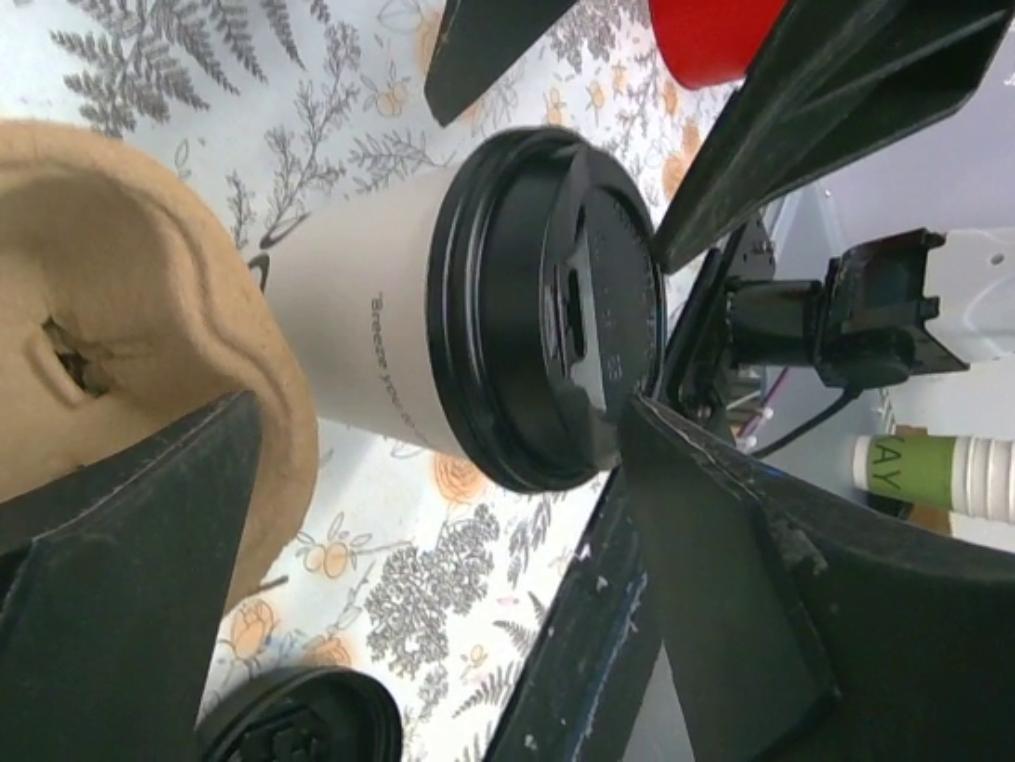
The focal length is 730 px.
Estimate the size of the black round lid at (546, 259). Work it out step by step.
Real span: about 8.5 cm
Endpoints: (546, 129), (546, 489)
Apparent span = 489 - 129 = 360 px
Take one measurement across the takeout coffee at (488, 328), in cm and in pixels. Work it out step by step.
Real span: about 8.2 cm
Endpoints: (423, 175), (556, 488)
Apparent span = sqrt((556 - 423)^2 + (488 - 175)^2) = 340 px
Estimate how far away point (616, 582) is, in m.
0.426
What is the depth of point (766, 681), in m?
0.080
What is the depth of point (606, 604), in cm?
41.8
